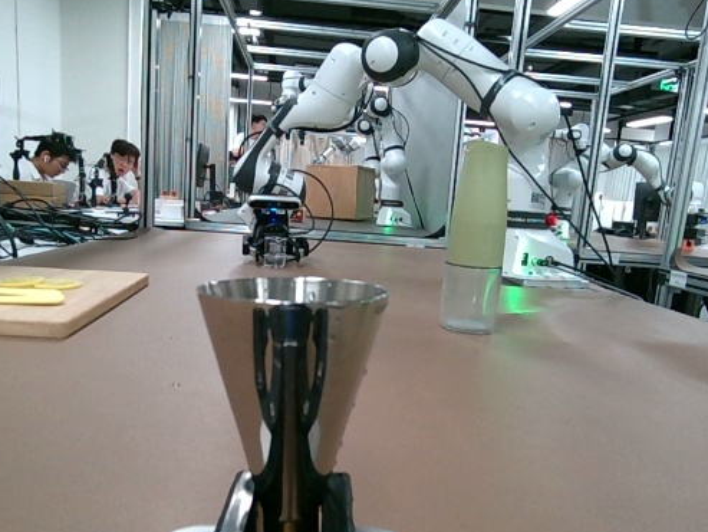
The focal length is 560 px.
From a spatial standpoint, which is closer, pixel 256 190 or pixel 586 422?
pixel 586 422

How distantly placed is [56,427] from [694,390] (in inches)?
21.55

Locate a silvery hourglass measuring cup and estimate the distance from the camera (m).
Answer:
(289,368), 0.111 m

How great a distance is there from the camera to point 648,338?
0.74 m

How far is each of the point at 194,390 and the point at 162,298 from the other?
373 mm

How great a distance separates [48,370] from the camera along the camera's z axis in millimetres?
440

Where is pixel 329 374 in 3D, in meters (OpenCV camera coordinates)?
(-0.005, 0.022, 0.114)

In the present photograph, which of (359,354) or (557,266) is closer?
(359,354)

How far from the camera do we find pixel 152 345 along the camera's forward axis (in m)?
0.53

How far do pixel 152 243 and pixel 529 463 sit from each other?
4.141ft

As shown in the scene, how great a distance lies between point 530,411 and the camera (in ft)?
1.45

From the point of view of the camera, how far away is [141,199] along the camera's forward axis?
5.942ft

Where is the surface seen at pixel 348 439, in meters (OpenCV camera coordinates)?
(-0.004, 0.115, 0.362)

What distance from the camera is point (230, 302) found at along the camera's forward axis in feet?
0.37

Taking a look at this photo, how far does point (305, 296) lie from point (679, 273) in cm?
206.5

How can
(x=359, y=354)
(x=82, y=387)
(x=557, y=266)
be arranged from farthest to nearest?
(x=557, y=266) > (x=82, y=387) > (x=359, y=354)

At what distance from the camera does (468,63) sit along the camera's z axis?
44.52 inches

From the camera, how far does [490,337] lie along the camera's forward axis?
68.6 cm
